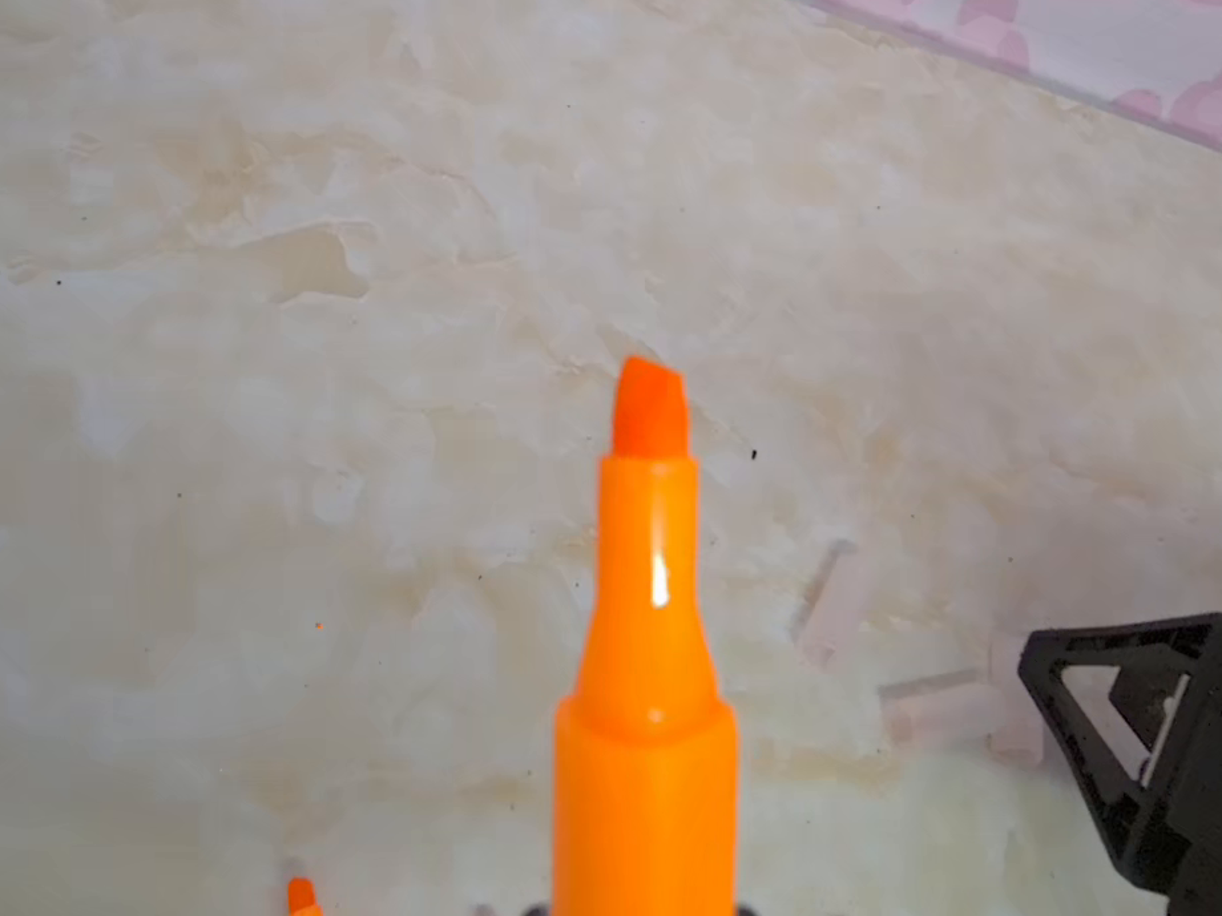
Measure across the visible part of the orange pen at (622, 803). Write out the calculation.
Actual size ≈ 1.4 cm
Endpoints: (553, 803), (735, 805)
Apparent size = √((735 - 553)² + (805 - 803)²) = 182 px
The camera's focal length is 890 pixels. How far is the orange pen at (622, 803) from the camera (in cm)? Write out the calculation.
Depth = focal length · actual size / apparent size = 890 · 1.4 / 182 = 6.8 cm
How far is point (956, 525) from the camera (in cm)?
32.7
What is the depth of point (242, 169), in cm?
30.6
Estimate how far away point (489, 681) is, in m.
0.252
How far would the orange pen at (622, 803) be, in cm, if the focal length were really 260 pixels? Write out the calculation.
Depth = focal length · actual size / apparent size = 260 · 1.4 / 182 = 2.0 cm
